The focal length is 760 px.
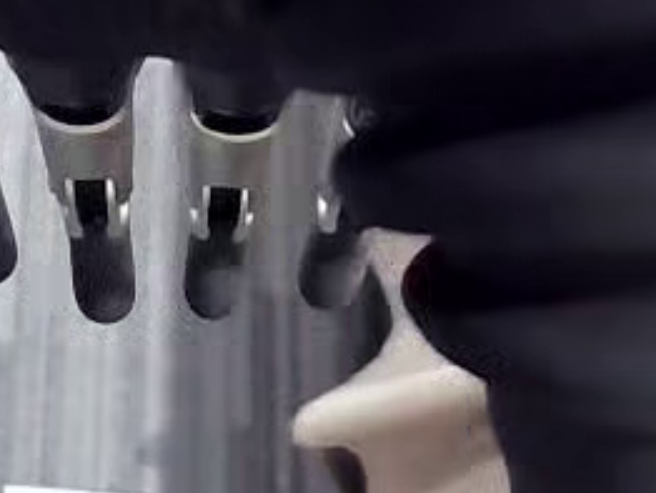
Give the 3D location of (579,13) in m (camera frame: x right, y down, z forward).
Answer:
(0.015, -0.013, 0.052)

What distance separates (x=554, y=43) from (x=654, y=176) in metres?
0.011

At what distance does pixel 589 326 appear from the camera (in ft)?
0.197

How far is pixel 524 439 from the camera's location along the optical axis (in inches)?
2.72

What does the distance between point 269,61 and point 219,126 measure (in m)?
0.076

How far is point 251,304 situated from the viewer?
0.739 meters

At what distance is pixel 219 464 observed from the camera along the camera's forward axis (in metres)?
0.660

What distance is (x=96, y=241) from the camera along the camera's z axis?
0.580ft

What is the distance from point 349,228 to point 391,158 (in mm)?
92

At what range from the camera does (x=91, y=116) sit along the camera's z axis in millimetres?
146

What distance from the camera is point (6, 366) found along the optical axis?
0.618 meters

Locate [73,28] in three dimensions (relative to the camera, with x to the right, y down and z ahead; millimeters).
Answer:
(-30, -25, 95)

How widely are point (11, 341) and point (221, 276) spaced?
0.498m

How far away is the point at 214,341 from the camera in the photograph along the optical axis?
706 mm

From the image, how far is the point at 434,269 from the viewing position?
0.073m

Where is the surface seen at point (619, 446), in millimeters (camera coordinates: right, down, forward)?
(24, 16, 62)

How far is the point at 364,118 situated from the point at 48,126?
0.321ft
